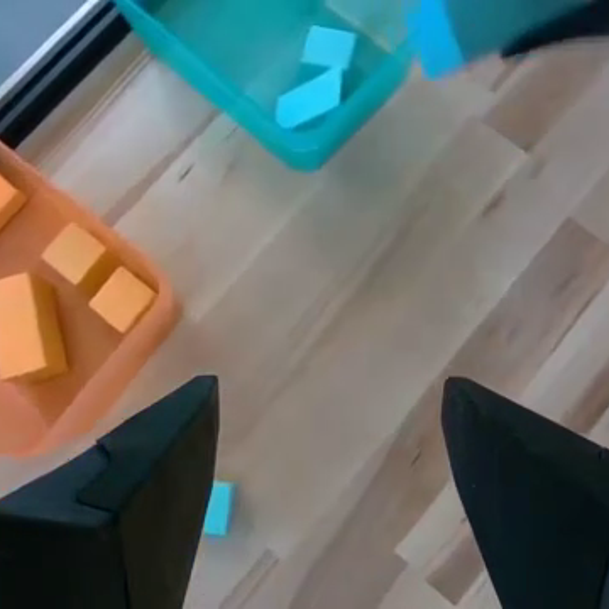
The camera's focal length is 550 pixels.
<question>Distance between end-effector fingertips and the teal bin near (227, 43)?</question>
<answer>The teal bin is located 0.345m from the end effector's fingertips.</answer>
<question>Please find the distance between the small teal block near (224, 506) and the gripper's fingertips.</question>
<answer>The gap from the gripper tips to the small teal block near (224, 506) is around 0.228m.</answer>
